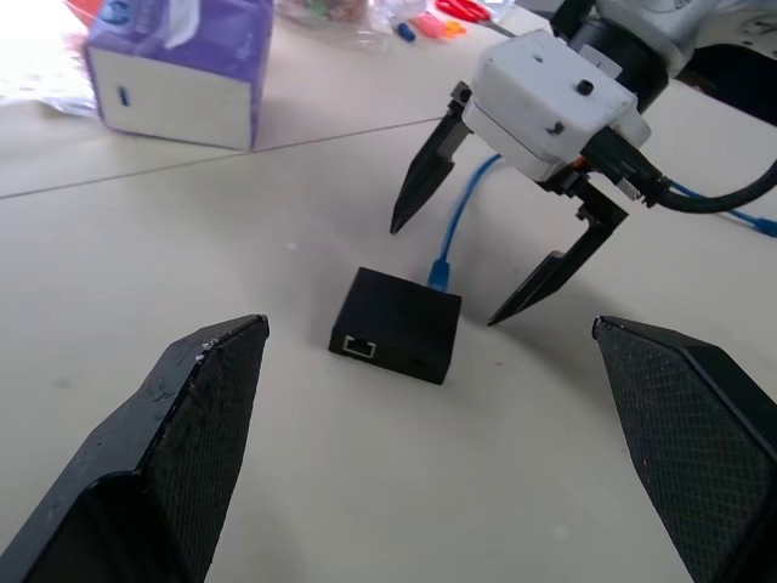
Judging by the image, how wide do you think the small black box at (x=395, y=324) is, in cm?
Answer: 5.5
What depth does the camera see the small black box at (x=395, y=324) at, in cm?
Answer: 22.6
